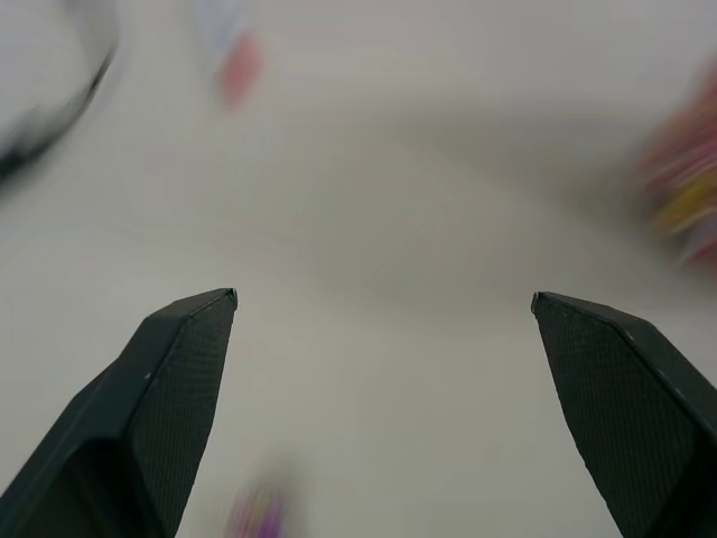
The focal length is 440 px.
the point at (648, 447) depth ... 6 centimetres
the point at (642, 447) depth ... 7 centimetres
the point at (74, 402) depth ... 6 centimetres
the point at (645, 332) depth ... 7 centimetres
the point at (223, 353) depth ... 10 centimetres
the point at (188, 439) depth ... 7 centimetres
